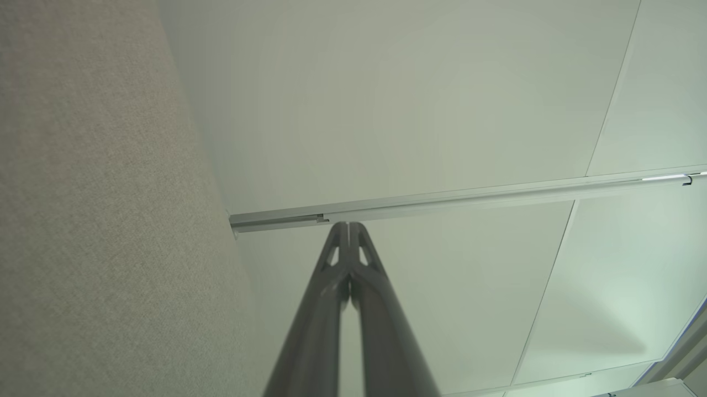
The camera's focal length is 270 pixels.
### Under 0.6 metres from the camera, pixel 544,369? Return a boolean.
false

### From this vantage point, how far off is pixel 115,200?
The camera is 0.19 metres from pixel 115,200.

